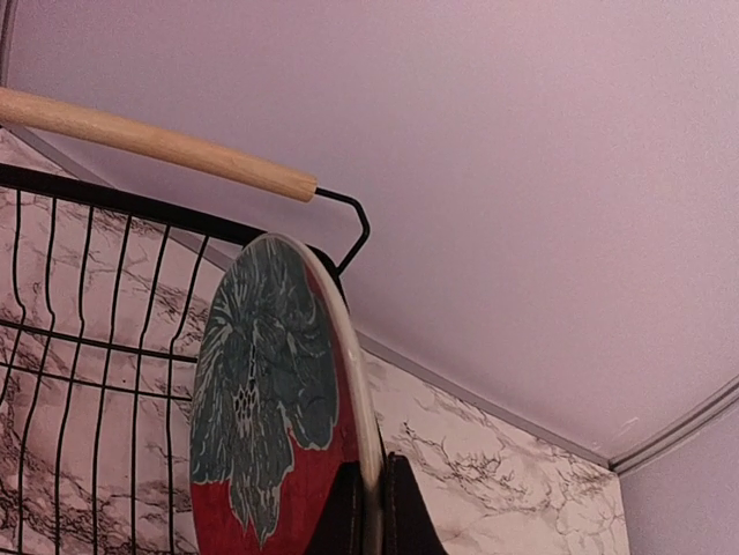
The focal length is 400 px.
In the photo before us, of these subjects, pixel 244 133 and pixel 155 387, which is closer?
pixel 155 387

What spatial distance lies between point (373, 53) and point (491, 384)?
1.393ft

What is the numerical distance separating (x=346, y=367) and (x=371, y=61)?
299 millimetres

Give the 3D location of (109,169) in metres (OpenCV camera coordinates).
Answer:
(-0.315, -0.131, 0.417)

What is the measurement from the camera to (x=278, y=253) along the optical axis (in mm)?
160

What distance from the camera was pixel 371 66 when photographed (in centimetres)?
31.5

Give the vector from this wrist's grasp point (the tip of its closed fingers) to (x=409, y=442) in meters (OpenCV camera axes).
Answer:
(0.049, 0.125, 0.300)

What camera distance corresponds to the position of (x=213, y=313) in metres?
0.231

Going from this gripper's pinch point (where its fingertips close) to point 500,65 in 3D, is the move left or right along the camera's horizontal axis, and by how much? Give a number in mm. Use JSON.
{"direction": "right", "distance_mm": 117}

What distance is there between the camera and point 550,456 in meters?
0.489

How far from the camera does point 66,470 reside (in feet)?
0.683

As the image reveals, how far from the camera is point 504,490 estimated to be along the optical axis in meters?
0.406

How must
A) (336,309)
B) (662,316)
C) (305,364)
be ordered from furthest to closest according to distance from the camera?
(662,316) > (305,364) > (336,309)

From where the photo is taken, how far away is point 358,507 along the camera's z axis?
0.072 m

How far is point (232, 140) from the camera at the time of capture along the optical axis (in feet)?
1.231

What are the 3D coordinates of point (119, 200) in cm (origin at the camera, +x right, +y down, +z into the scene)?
(-14.6, -4.5, 20.7)

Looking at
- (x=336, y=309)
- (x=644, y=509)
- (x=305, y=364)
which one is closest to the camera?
(x=336, y=309)

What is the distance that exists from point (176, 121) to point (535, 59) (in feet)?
1.174

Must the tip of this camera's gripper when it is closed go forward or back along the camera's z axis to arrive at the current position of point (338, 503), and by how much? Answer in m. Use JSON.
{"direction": "back", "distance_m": 0.022}

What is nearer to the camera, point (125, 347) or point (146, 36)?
point (125, 347)

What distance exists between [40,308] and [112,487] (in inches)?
6.69

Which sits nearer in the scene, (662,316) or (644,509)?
(662,316)

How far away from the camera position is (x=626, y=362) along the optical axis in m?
0.447

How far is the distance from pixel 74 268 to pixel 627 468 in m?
0.877

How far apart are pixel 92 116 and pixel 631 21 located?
16.10 inches

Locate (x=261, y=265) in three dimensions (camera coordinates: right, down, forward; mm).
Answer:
(-46, -4, 179)

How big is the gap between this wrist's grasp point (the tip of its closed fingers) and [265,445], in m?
0.092
